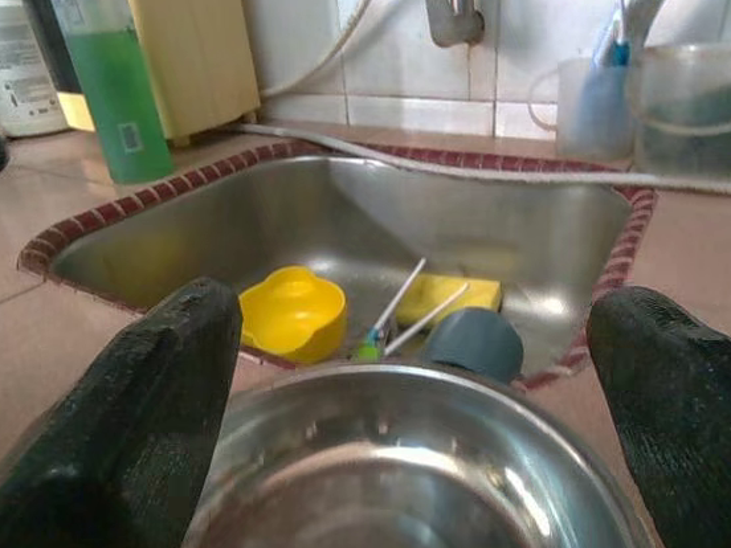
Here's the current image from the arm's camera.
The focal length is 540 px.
What's the camera depth reading for the spot at (x=217, y=39)?
About 61.4 centimeters from the camera.

Estimate depth: the spot at (x=478, y=143).
Around 54.8 centimeters.

Check whether the distance from the camera to the spot at (x=567, y=57) is below 30 centimeters.
nope

